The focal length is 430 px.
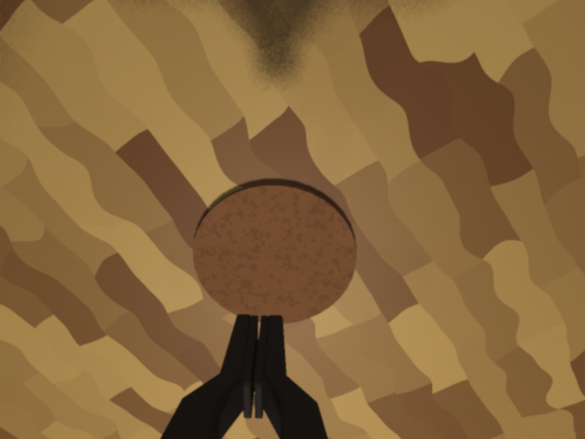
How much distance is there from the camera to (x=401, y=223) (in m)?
0.261

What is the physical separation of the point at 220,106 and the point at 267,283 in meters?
0.115

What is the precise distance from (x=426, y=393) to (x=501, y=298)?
98mm

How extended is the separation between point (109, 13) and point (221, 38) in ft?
0.181

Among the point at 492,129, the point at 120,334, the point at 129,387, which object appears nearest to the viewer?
the point at 492,129

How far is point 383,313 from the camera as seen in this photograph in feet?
0.961

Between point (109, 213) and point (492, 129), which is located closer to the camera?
point (492, 129)

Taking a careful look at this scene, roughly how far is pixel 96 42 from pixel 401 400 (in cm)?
31.6

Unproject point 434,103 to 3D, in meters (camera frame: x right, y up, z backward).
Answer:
(0.076, 0.062, -0.228)

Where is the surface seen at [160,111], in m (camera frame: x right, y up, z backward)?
(-0.071, 0.058, -0.230)

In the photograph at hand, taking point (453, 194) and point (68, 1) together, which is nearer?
point (68, 1)

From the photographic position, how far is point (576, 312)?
0.957 ft

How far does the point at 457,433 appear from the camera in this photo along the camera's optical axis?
35.0cm

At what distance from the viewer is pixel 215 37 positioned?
0.700 feet

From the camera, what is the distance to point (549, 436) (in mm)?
351

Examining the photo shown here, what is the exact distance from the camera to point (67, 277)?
0.922 ft

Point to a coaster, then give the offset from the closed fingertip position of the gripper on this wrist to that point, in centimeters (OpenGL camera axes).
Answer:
(274, 252), offset (0.1, 2.1, -11.1)

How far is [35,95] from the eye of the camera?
227 millimetres
